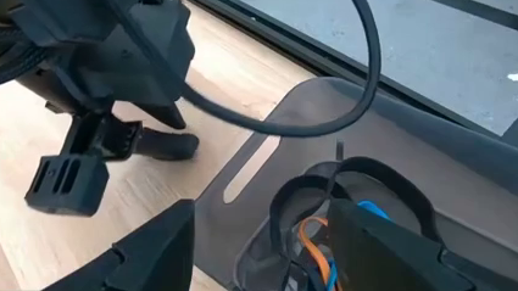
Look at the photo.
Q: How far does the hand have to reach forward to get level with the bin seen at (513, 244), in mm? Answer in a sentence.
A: Looking down the gripper's axis, the fingertips are behind the bin seen at (513, 244) by 101 mm.
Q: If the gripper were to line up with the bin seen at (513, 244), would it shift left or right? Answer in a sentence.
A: The side of the gripper that the bin seen at (513, 244) is on is the right.
